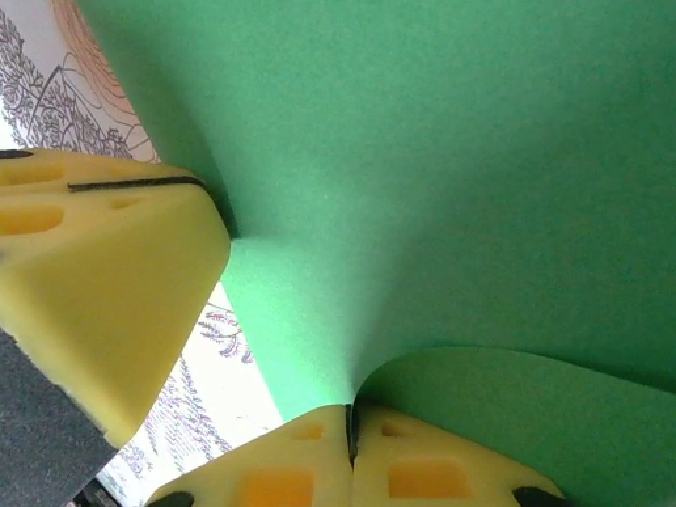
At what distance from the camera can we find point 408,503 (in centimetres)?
6.1

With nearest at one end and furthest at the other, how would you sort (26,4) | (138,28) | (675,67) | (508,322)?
(675,67) < (508,322) < (138,28) < (26,4)

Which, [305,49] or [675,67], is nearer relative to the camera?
[675,67]

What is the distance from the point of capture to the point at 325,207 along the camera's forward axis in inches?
2.93

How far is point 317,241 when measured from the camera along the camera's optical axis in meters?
0.08

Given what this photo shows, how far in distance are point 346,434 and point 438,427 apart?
14mm

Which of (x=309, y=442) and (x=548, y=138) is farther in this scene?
(x=309, y=442)

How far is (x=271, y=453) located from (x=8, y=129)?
15.0 cm

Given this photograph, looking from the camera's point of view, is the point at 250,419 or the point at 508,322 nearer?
the point at 508,322

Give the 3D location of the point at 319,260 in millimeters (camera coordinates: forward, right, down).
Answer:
(81, -3, 1)

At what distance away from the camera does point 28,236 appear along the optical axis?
0.223 feet

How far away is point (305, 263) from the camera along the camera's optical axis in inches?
3.33

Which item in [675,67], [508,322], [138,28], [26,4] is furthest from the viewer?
[26,4]

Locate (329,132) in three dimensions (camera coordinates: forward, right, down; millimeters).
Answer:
(67, -1, -16)

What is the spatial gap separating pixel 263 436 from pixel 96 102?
3.21 inches

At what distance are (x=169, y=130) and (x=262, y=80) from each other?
0.03 metres

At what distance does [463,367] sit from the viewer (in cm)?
6.9

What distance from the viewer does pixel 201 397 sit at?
6.04 inches

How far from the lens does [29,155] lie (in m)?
0.10

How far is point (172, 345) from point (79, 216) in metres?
0.02

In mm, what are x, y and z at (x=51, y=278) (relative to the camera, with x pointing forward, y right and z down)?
(64, -36, 3)

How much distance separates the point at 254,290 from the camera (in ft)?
0.33
